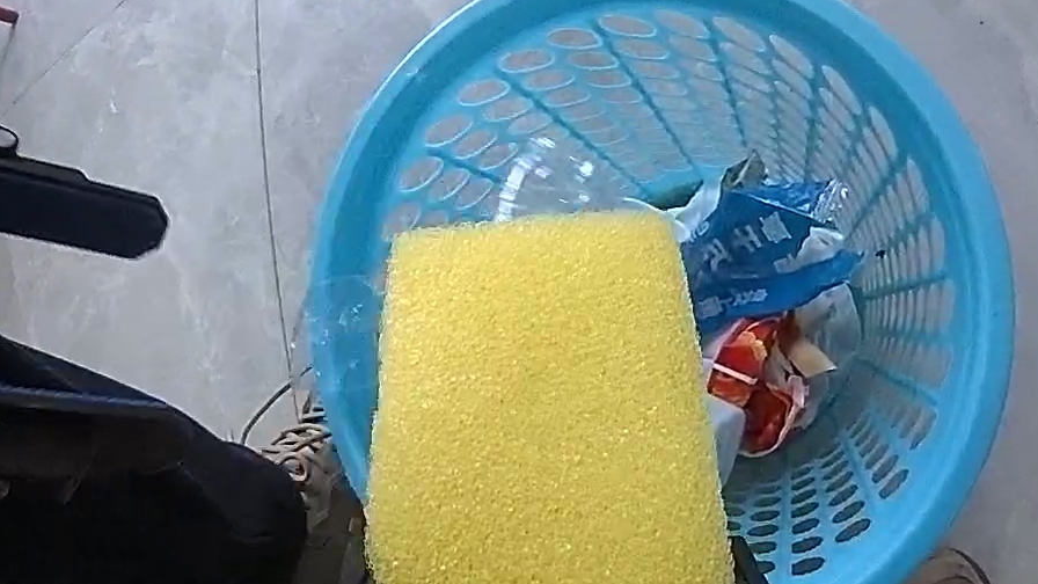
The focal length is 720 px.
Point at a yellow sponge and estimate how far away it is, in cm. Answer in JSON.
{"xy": [545, 502], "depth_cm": 10.3}
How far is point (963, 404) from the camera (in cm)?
18.8
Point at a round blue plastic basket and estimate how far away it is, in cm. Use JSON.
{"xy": [609, 78], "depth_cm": 30.0}
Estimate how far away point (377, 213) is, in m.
0.286
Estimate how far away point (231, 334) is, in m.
0.629
